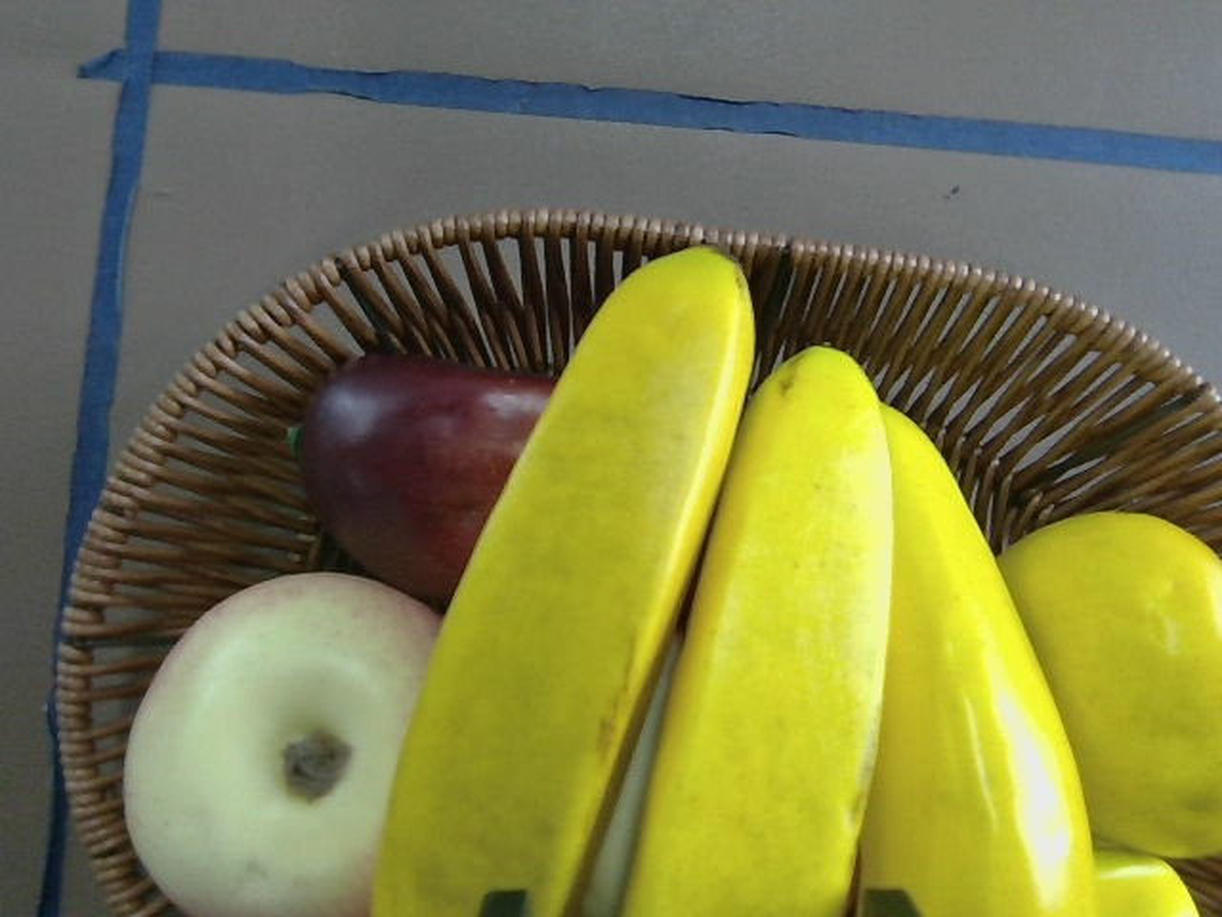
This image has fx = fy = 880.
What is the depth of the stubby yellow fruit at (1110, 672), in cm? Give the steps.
Real span ≈ 7.4 cm
Opposite edges: (1110, 512), (1110, 847)
Apparent span = 847 - 512 = 335 px
Distance from the camera = focal length · real span / apparent span = 880 · 7.4 / 335 = 19.4 cm
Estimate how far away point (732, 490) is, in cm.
16.7
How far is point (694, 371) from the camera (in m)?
0.160
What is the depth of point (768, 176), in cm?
25.9
